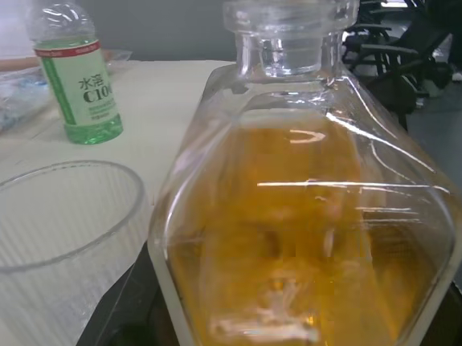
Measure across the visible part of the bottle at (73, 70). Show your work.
Actual size ≈ 5.8 cm
Edge pixels: (47, 80), (103, 60)
Size in pixels = sqrt((103 - 47)^2 + (80 - 60)^2) = 59 px
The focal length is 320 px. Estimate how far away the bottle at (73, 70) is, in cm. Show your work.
Distance from the camera = focal length * actual size / size in pixels = 320 * 5.8 / 59 = 31.5 cm
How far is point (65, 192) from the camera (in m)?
0.149
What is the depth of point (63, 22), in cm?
29.9
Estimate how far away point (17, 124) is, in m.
0.379
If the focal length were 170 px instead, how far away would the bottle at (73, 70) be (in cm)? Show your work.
Distance from the camera = focal length * actual size / size in pixels = 170 * 5.8 / 59 = 16.7 cm
